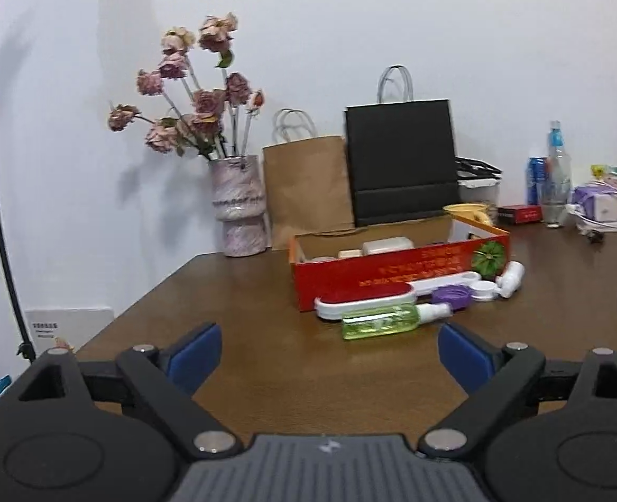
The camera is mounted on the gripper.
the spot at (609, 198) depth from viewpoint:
69.2 centimeters
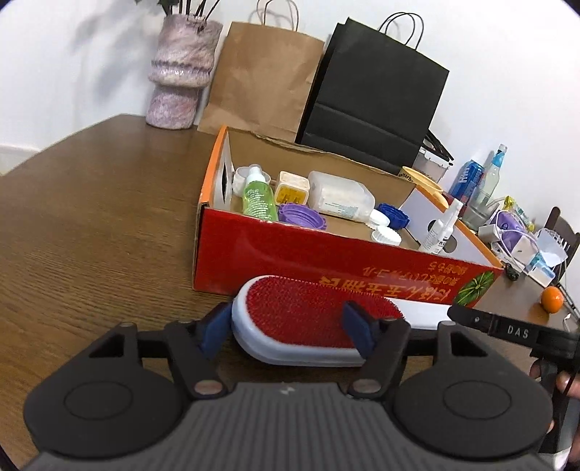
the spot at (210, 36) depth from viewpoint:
39.4 centimeters
